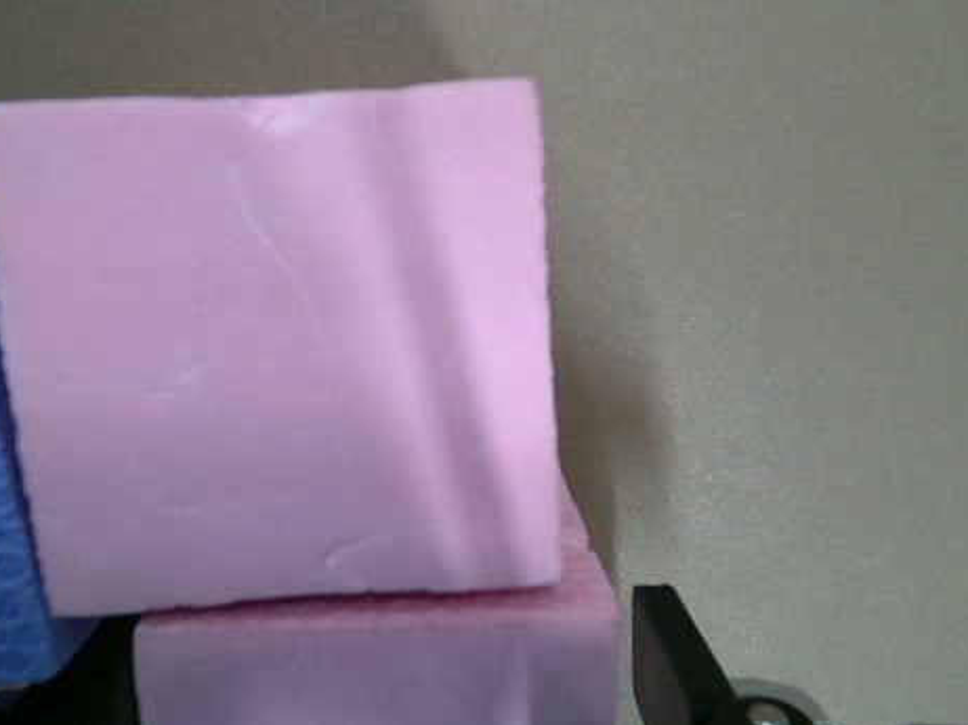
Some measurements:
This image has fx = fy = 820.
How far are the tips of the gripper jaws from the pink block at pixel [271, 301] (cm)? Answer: 9.6
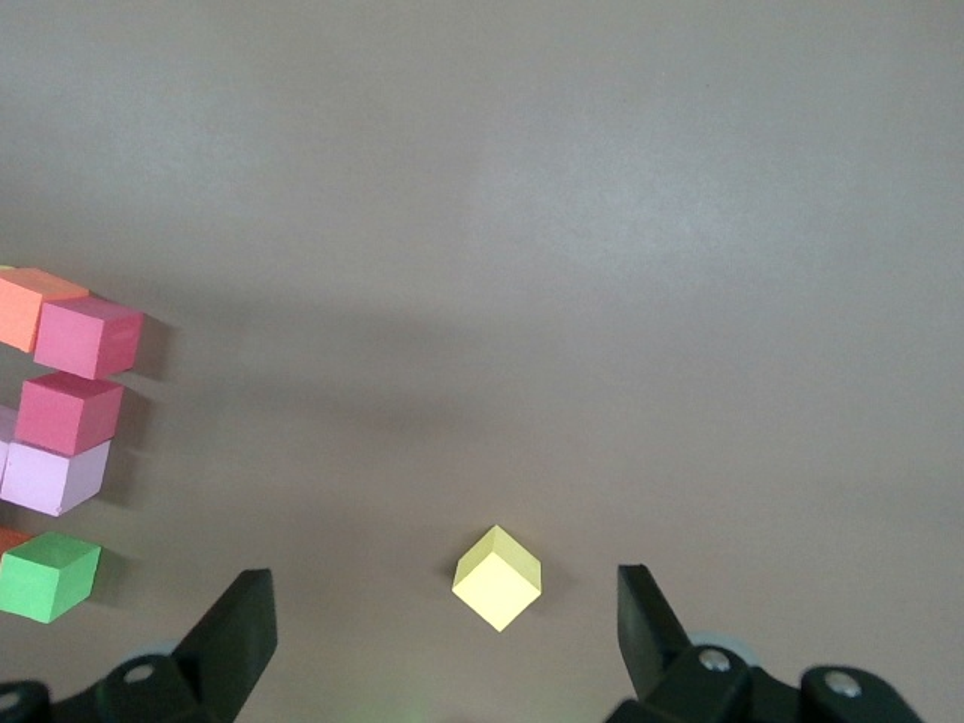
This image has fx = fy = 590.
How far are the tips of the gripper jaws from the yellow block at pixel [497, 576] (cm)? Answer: 41.9
